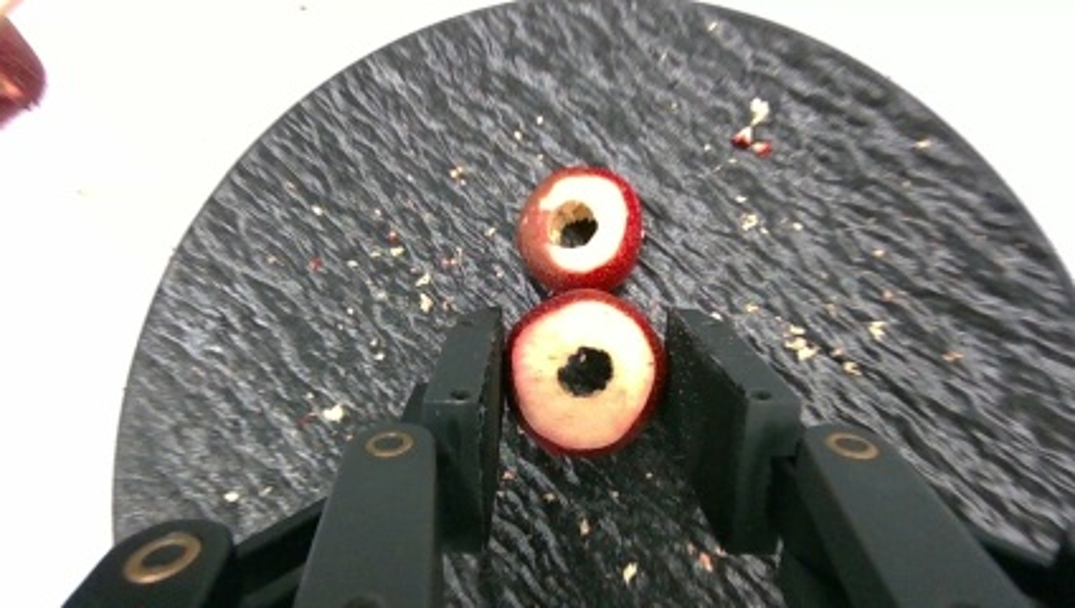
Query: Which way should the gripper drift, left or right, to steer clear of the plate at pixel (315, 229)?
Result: Right
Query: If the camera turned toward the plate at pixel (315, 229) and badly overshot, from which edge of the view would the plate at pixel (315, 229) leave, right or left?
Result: Right
